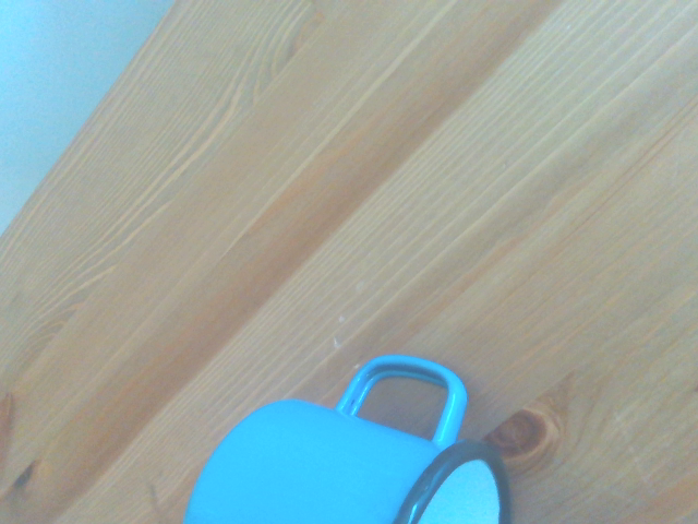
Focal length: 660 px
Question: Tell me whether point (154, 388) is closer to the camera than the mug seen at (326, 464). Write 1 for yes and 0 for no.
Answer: 0

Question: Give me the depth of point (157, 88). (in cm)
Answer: Roughly 36 centimetres

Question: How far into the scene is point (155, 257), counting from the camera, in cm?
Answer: Roughly 35 centimetres

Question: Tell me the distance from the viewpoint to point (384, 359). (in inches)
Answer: Roughly 10 inches

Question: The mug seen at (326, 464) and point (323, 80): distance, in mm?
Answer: Roughly 183 millimetres

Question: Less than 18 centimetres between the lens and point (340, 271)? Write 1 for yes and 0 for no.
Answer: 0

